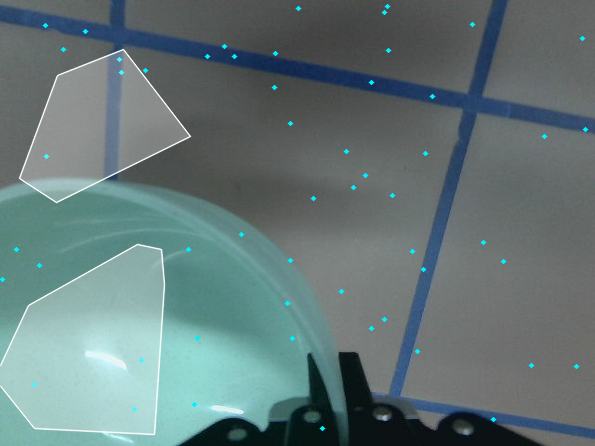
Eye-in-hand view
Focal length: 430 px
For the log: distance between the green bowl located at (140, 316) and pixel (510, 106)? Approx. 0.256 m
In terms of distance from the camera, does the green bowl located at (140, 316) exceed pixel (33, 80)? No
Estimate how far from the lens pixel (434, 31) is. Approx. 0.270 m
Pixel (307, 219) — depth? Approx. 0.307 m
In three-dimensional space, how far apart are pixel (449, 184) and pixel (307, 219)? Approx. 0.101 m
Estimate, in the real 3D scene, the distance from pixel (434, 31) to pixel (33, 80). Approx. 0.263 m
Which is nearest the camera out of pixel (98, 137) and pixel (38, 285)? Pixel (38, 285)
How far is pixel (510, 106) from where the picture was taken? Approx. 0.282 m
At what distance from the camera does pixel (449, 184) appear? Approx. 0.297 m
